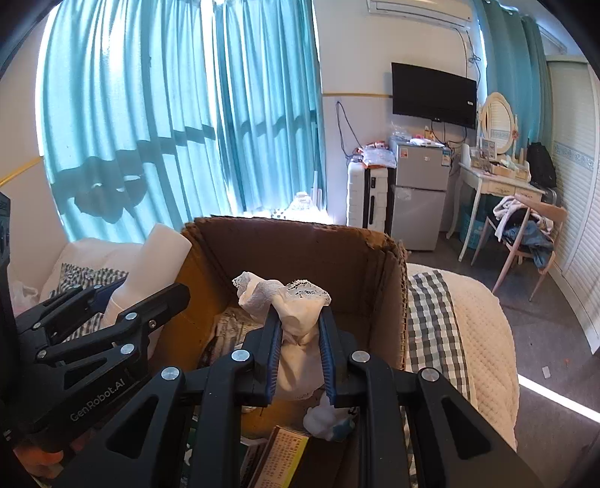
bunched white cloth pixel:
(296, 315)
